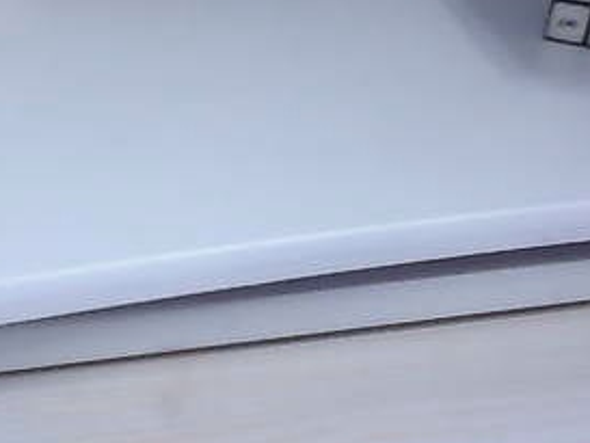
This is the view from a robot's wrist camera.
Prompt: I want to know how far point (457, 210) is from the camera.
A) 157mm B) 530mm C) 354mm D) 236mm
Response: C) 354mm

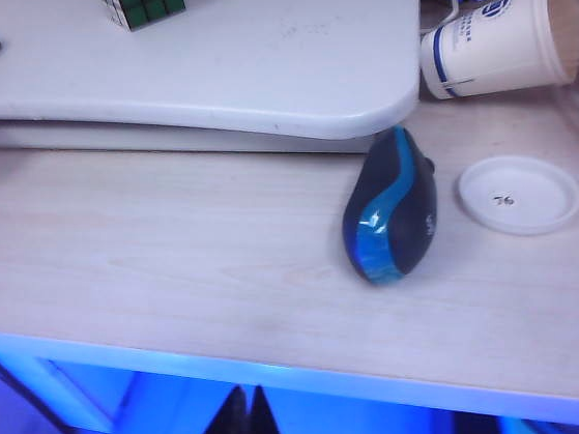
Prompt: I want to know how far the rounded blue mouse at (391, 208) is from the camera.
A) 64mm B) 122mm C) 232mm
Response: C) 232mm

